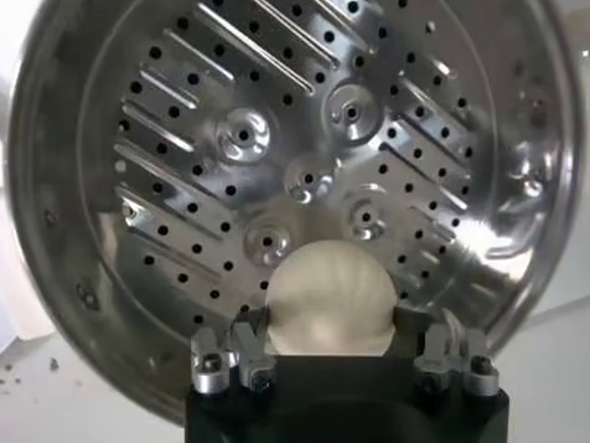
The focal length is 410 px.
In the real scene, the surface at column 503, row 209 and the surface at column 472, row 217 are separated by 0.024 m, point to point.
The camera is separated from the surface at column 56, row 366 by 0.437 m.
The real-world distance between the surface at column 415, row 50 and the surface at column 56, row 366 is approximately 0.459 m.
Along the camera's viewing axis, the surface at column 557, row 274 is 0.512 m out.
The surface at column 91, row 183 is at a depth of 0.242 m.
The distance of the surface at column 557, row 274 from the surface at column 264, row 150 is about 0.456 m.
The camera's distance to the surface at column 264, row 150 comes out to 0.260 m.
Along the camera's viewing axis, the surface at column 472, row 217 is 0.293 m out.
